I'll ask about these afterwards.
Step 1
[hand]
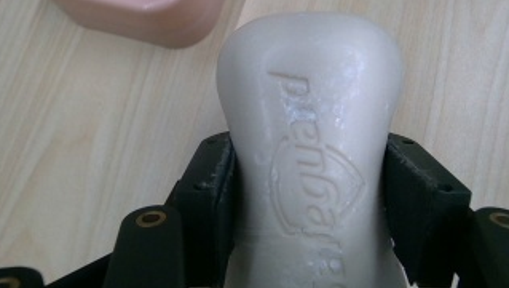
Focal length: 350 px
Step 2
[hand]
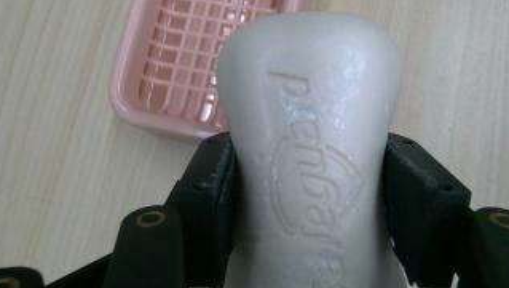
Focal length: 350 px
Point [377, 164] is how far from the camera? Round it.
0.08 m.
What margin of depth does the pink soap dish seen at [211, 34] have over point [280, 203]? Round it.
0.12 m.
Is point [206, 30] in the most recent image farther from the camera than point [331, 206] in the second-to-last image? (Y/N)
Y.
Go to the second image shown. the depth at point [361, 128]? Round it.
0.07 m.
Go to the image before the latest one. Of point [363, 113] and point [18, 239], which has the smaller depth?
Point [363, 113].
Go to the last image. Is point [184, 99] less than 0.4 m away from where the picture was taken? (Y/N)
Y.
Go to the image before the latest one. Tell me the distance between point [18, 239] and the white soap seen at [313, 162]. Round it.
0.17 m.
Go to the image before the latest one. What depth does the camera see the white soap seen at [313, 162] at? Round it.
0.07 m.
